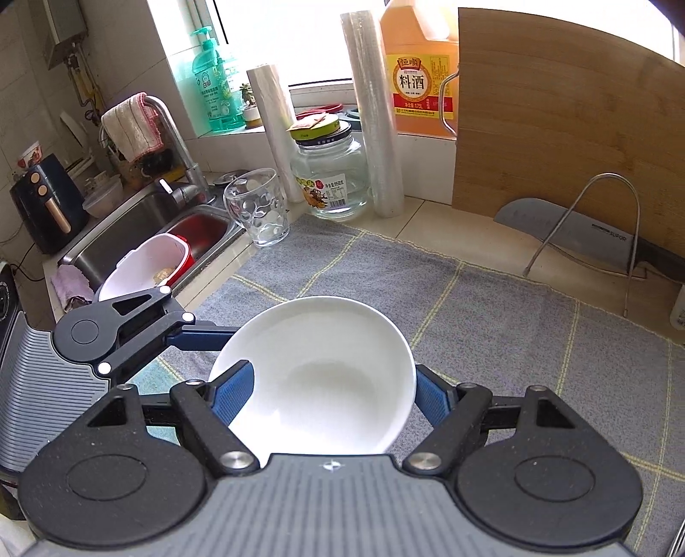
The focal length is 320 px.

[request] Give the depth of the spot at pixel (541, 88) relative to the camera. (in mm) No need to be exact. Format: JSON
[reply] {"result_mm": 228}
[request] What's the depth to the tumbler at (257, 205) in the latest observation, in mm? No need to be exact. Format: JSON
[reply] {"result_mm": 421}
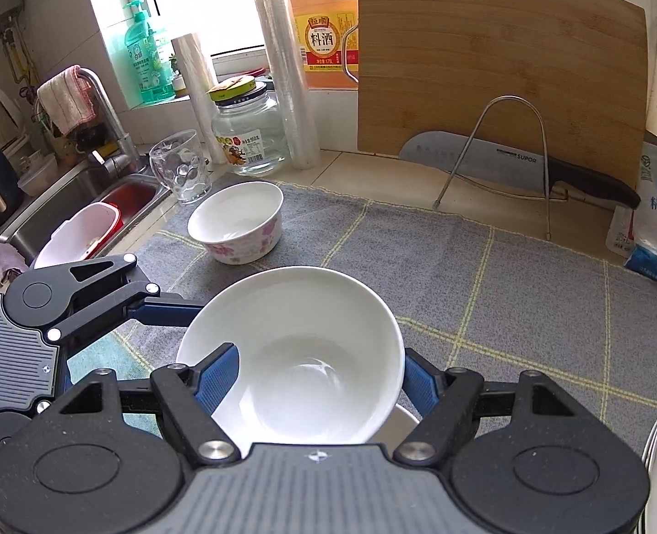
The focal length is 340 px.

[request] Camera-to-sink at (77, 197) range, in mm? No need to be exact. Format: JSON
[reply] {"result_mm": 827}
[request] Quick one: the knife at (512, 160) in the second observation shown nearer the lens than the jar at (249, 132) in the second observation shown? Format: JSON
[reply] {"result": true}
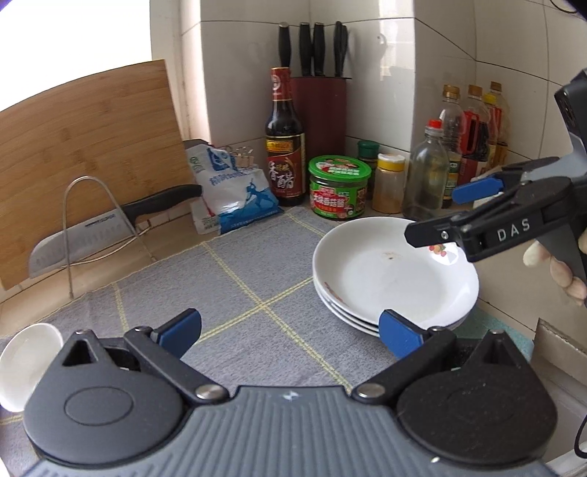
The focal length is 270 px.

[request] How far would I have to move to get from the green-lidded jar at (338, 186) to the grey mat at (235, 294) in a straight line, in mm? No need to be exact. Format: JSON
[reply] {"result_mm": 225}
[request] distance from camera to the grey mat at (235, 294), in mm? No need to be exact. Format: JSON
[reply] {"result_mm": 311}
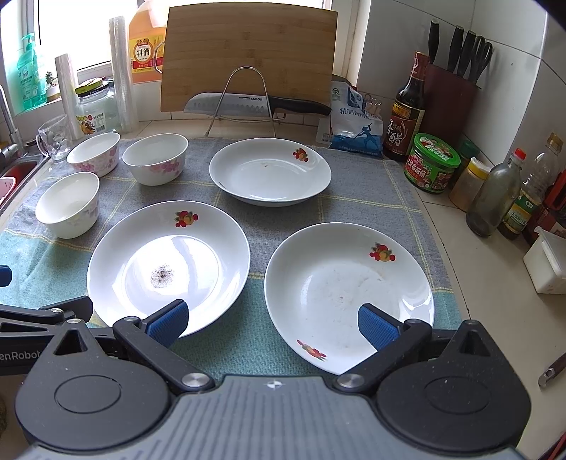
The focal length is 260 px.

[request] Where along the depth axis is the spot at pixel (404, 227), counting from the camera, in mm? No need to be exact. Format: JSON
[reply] {"result_mm": 364}
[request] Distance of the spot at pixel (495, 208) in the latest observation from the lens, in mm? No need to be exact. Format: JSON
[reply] {"result_mm": 325}
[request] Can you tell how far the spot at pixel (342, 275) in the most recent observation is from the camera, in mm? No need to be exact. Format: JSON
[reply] {"result_mm": 293}
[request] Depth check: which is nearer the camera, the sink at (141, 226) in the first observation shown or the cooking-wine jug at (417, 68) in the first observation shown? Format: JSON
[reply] {"result": "cooking-wine jug"}
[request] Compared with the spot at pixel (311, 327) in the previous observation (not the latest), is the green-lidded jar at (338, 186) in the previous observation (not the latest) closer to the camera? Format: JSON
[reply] {"result": false}
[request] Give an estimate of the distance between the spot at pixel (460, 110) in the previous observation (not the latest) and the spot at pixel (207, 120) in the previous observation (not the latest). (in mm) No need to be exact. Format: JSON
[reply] {"result_mm": 465}
